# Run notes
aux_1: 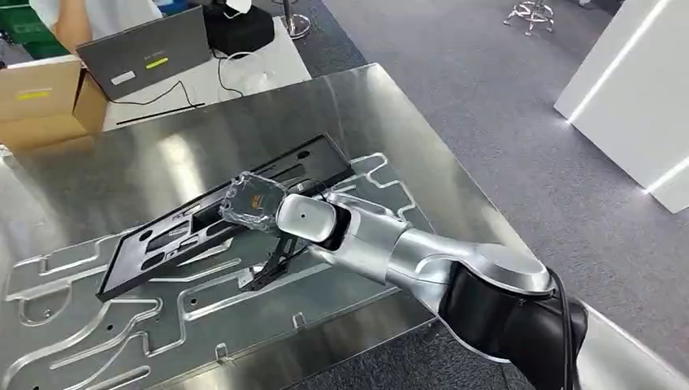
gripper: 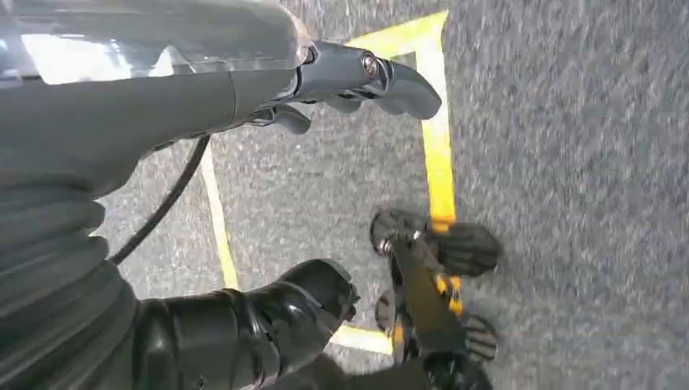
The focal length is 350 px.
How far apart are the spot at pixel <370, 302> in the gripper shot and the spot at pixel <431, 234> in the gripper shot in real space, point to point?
23.2cm

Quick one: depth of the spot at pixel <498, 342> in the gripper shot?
66.8cm

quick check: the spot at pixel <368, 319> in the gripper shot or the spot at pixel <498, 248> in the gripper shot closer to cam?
The spot at pixel <498, 248> in the gripper shot

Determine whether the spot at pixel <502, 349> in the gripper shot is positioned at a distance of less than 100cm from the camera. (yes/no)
Yes

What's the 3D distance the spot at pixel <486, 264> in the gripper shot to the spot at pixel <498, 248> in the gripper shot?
3.7cm

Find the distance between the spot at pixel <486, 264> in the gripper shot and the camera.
62.7cm

